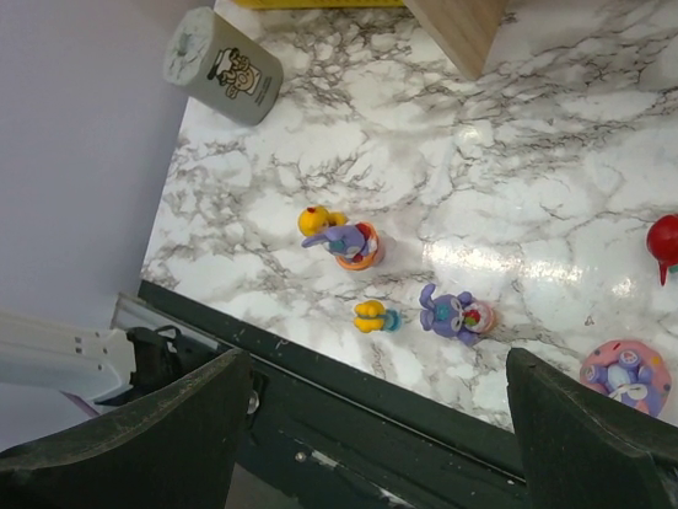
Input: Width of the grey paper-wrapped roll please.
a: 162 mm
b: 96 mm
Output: b: 96 mm
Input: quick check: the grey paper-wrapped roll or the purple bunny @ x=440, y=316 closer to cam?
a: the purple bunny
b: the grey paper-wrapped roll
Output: a: the purple bunny
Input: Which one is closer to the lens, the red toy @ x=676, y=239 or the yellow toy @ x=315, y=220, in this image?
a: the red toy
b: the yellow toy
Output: a: the red toy
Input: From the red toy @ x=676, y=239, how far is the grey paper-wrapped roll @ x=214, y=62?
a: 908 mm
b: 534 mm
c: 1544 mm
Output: b: 534 mm
